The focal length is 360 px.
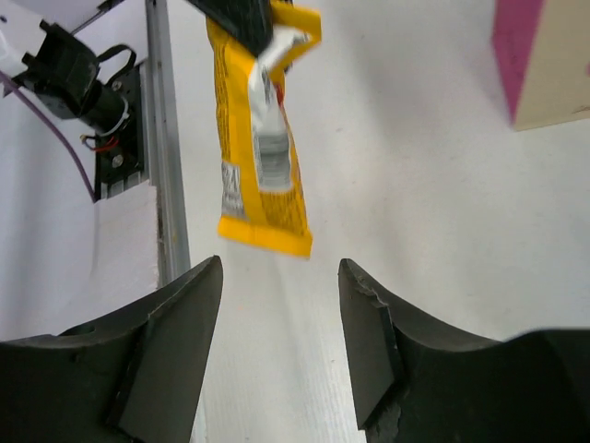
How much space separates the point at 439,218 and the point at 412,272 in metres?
0.05

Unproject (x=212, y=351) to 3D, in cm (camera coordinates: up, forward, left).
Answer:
(-12.3, 35.7, 8.2)

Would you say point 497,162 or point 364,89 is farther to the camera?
point 364,89

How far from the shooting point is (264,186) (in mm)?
187

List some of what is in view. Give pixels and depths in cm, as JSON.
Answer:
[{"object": "pack", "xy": [260, 157], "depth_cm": 17.8}]

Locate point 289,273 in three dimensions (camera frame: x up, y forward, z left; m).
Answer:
(-0.046, 0.355, 0.005)

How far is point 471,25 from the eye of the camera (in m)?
0.37

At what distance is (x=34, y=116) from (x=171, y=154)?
0.39 meters

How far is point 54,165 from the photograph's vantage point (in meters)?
0.59

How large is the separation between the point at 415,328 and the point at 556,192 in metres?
0.28

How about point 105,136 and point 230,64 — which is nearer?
point 230,64

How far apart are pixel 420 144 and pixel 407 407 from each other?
12.63 inches

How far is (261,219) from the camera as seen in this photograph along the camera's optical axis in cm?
19.9

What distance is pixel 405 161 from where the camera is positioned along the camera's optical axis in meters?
0.35

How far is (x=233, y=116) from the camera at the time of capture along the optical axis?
0.563ft

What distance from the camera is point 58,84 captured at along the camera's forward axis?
0.41 metres

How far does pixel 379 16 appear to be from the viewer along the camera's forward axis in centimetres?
42.2

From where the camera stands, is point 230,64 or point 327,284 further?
point 327,284
